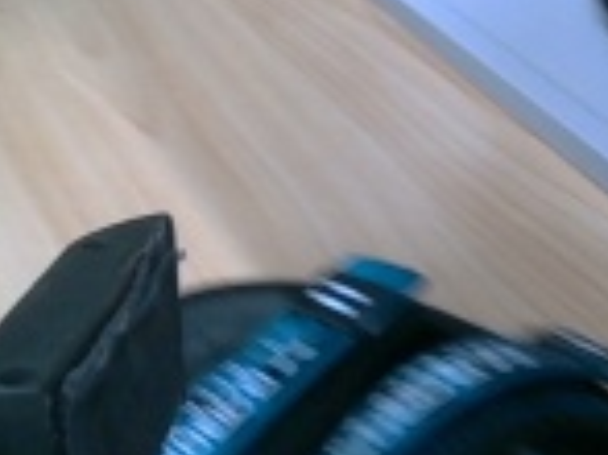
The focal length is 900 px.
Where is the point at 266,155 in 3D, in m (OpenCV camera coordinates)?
(-0.011, -0.022, 0.276)

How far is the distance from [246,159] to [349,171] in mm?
34

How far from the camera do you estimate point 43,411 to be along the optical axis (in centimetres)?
6.9

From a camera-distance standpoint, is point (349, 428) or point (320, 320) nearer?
point (349, 428)

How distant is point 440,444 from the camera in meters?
0.120

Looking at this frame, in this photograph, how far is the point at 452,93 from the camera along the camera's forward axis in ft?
0.898

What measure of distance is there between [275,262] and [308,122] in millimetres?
52

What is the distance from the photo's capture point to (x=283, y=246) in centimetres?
25.4

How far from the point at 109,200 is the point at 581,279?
142mm

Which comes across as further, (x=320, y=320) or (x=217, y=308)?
(x=217, y=308)

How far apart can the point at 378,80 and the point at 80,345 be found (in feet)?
0.722

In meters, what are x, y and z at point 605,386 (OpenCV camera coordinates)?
(0.046, 0.024, 0.135)

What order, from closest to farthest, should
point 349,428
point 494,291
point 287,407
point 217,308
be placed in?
point 349,428 → point 287,407 → point 217,308 → point 494,291

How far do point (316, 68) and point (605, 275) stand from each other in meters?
0.119

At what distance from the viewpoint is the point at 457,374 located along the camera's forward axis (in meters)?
0.129

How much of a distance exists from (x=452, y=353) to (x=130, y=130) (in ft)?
0.608

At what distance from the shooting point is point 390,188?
257 mm

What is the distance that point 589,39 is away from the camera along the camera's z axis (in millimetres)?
263

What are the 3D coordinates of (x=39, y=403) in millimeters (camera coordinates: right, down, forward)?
(-19, 13, 69)

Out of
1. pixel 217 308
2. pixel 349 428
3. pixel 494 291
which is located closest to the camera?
pixel 349 428

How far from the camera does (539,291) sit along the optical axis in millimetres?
226

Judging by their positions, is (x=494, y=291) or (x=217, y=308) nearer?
(x=217, y=308)

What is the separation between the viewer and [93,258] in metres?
0.092
